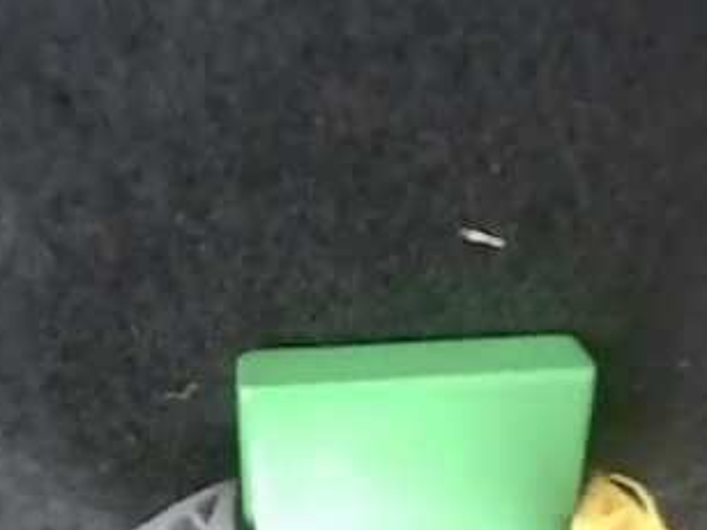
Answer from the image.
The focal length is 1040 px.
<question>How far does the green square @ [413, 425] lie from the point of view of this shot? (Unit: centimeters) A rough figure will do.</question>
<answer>Approx. 10 cm</answer>
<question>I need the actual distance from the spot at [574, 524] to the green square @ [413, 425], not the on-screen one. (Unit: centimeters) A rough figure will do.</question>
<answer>Approx. 2 cm</answer>
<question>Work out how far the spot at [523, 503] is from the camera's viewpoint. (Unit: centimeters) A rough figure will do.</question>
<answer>Approx. 11 cm</answer>
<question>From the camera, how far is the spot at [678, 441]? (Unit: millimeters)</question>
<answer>Approx. 114 mm</answer>
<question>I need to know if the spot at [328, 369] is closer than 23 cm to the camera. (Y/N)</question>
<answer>Y</answer>
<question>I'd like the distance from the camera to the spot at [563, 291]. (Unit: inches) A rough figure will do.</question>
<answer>Approx. 4 in</answer>
